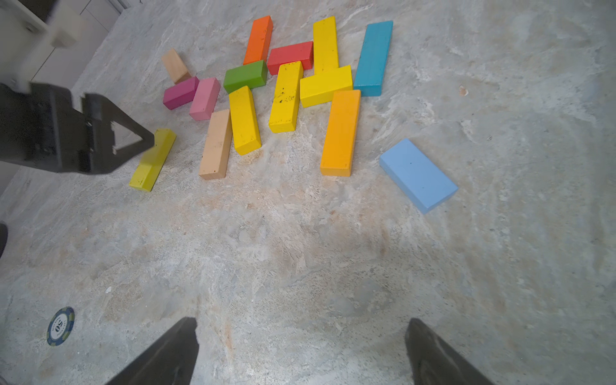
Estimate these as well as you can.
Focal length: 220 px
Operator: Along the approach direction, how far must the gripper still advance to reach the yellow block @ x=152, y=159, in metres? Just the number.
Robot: 0.235
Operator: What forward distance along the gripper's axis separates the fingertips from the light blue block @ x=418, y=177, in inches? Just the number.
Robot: 4.4
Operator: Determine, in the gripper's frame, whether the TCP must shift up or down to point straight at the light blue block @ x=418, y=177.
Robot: up
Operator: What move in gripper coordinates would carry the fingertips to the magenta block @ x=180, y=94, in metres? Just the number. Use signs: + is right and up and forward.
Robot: -0.190, 0.080, 0.314
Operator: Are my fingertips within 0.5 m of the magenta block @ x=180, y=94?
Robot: yes
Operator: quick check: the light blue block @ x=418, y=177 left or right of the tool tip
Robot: right
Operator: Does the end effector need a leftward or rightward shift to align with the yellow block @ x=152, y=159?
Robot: left
